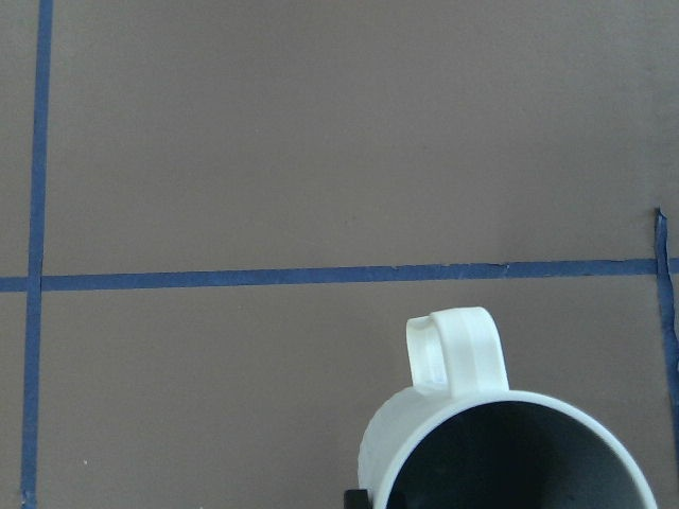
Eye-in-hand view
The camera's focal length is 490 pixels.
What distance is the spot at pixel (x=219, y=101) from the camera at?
About 33.1 cm.
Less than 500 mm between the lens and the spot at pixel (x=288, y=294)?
yes
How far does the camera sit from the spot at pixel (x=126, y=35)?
Estimated at 33.8 cm.
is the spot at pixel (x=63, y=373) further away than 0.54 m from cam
no
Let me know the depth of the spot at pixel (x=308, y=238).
It's 31.9 cm away.
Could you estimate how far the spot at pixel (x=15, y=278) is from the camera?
Close to 32.3 cm.
